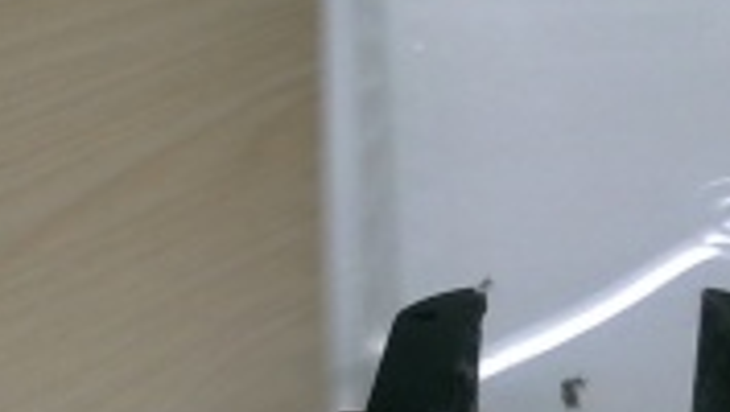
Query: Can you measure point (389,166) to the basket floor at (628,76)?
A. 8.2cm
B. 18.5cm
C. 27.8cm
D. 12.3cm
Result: A
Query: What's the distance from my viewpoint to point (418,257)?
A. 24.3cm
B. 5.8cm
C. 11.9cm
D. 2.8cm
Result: A
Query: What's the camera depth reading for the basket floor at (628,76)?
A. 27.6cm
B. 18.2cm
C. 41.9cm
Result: A
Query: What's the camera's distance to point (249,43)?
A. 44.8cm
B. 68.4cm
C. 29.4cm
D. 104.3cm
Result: C
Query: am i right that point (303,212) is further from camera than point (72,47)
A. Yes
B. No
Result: B
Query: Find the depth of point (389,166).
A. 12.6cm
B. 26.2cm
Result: B
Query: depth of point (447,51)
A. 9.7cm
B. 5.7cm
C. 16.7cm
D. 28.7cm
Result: D
